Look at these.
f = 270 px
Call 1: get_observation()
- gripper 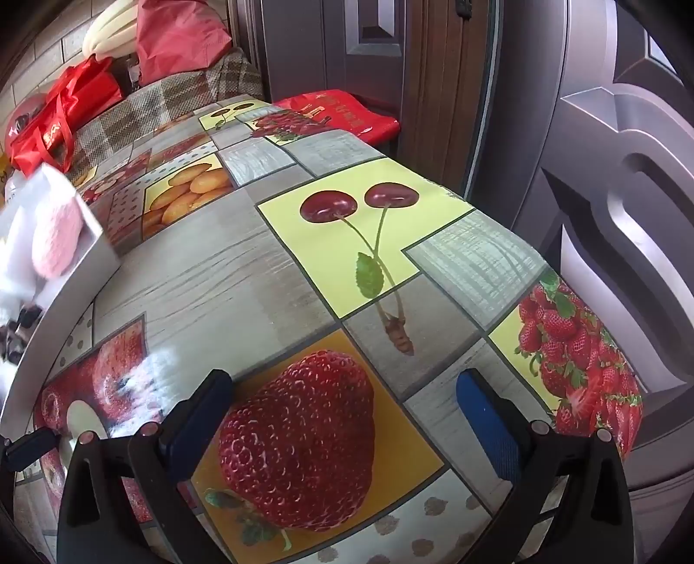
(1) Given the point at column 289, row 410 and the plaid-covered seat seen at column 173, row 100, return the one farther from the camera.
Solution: The plaid-covered seat seen at column 173, row 100.
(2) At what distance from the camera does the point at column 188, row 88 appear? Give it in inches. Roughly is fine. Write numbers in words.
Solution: Seventeen inches.
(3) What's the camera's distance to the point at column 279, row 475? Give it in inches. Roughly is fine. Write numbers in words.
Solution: Three inches.
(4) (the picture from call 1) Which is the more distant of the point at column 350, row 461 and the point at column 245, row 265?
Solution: The point at column 245, row 265.
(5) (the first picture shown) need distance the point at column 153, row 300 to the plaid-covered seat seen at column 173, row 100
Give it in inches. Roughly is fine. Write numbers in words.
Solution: Twenty-six inches.
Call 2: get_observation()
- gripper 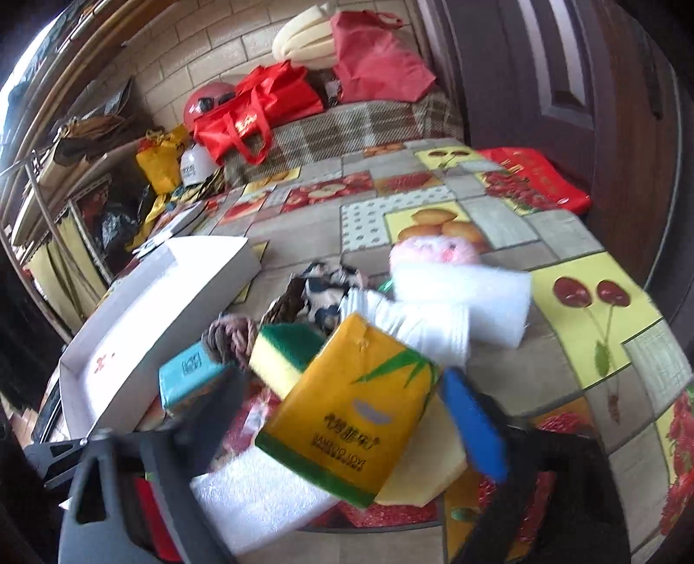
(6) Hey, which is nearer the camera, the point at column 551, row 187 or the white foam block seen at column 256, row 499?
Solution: The white foam block seen at column 256, row 499.
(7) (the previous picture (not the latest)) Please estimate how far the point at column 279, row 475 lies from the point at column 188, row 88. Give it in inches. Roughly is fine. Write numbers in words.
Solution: Thirty inches.
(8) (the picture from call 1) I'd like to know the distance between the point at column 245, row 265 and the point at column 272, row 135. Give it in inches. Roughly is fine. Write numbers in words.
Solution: Eight inches.
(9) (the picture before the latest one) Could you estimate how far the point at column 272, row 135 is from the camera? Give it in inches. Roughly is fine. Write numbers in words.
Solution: Eleven inches.
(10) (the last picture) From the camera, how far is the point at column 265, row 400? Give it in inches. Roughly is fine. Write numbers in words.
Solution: Seven inches.
